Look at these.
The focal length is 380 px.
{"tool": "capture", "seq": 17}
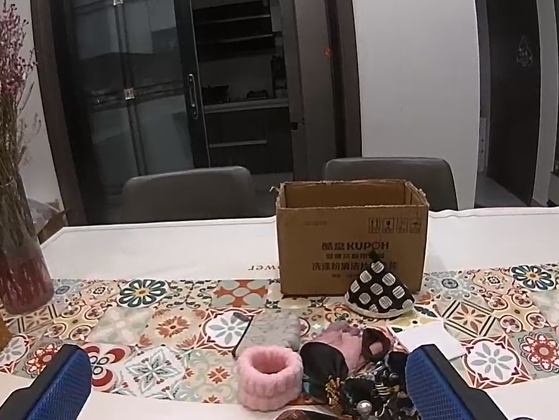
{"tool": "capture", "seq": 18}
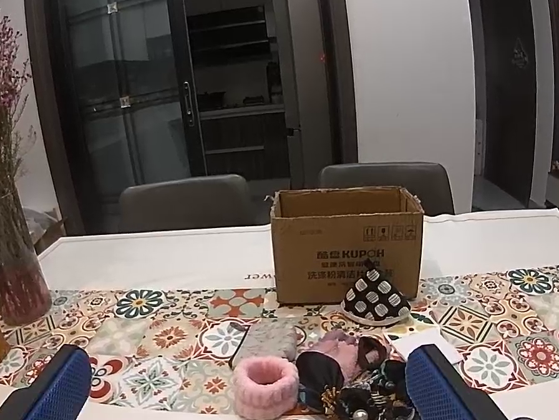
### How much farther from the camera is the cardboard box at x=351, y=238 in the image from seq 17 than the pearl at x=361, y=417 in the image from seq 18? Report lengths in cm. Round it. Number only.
19

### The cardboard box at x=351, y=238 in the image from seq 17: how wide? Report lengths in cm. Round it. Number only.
23

